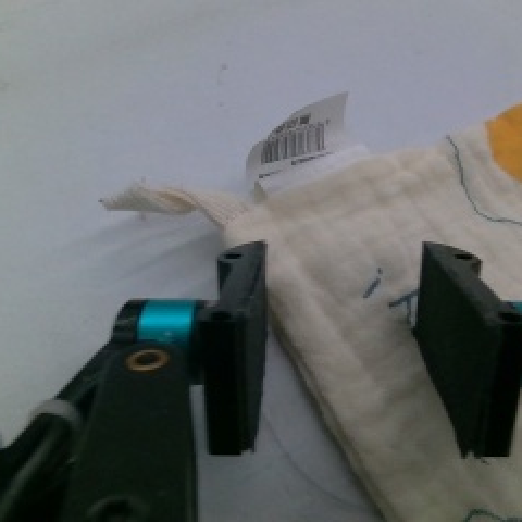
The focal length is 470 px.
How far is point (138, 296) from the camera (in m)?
0.12
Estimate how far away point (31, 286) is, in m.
0.12
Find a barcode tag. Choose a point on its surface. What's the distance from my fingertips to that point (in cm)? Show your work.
Where the fingertips would meet: at (338, 292), depth ≈ 11.4 cm
Barcode tag: at (309, 140), depth ≈ 11.4 cm
Ahead = object depth - fingertip depth = 11.4 - 11.4 = 0.0 cm
Right of the fingertips ≈ -0.7 cm
Down from the fingertips ≈ -3.7 cm
Straight-line distance = √(ahead² + right² + down²) = √(0.0² + (-0.7)² + (-3.7)²) = 3.8 cm
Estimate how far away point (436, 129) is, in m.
0.15
